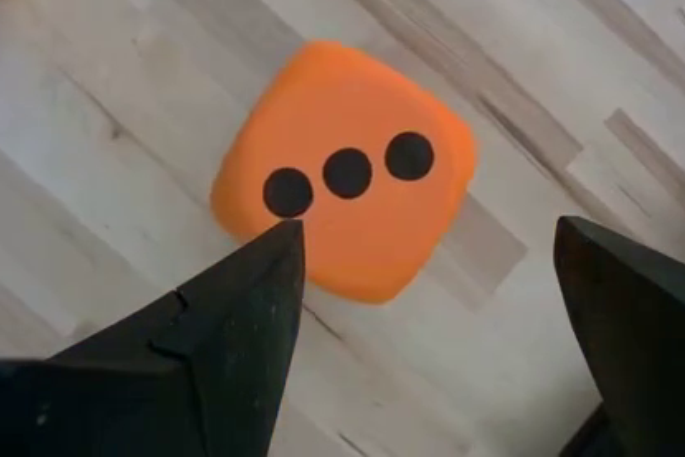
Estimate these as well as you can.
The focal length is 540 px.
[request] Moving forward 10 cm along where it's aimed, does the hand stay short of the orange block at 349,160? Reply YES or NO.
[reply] NO
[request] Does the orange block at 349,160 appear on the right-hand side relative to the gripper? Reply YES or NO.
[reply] NO
